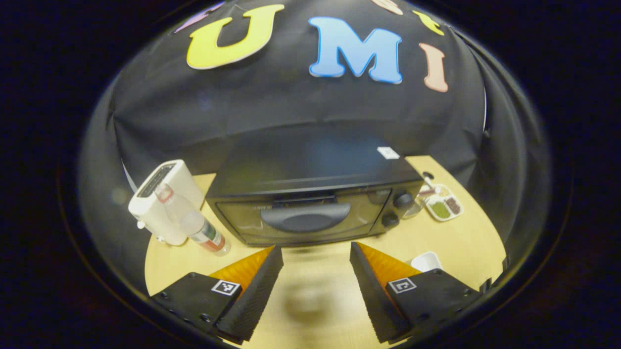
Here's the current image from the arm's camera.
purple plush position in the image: can't see any purple plush
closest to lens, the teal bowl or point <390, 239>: not found
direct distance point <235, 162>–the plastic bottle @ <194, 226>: 15.1 cm
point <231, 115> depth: 47.9 cm
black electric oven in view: yep
